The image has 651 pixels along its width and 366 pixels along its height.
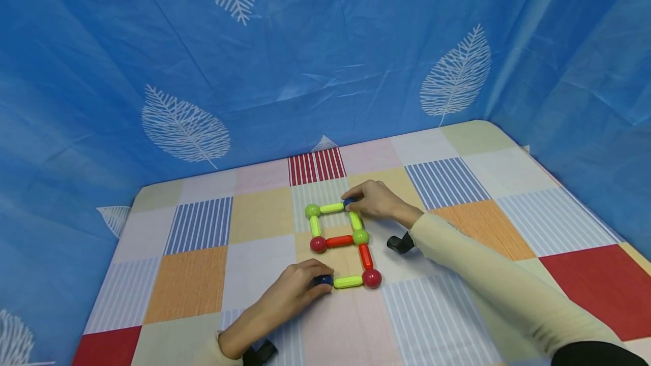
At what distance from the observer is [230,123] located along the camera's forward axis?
52.9 cm

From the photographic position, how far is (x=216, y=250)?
1.666 feet

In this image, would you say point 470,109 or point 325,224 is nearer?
point 325,224

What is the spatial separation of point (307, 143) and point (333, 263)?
13.36 inches

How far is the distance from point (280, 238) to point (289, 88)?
1.144 ft

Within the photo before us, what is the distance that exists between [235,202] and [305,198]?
17.4 centimetres

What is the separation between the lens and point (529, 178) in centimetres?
53.1

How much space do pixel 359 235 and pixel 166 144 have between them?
0.480 meters

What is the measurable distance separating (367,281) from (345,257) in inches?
2.53

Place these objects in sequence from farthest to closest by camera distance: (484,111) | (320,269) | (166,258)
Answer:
(484,111)
(166,258)
(320,269)

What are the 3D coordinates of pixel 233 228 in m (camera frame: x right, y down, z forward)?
(-0.204, 0.115, 0.541)

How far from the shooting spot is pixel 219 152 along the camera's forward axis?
0.589m

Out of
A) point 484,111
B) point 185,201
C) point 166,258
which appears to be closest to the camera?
point 166,258

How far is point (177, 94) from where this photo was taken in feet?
1.466

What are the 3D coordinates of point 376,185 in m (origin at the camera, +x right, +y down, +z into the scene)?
(0.101, 0.006, 0.449)

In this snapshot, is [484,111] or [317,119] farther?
[484,111]

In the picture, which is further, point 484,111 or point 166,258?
point 484,111

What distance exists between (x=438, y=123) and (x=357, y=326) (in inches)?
22.82

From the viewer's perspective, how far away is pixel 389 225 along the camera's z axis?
51.2cm

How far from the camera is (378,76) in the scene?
1.690ft

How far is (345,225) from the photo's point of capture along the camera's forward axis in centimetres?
51.7

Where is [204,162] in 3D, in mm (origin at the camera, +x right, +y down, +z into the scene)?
(-305, -60, 614)

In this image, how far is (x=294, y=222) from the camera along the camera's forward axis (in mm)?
532
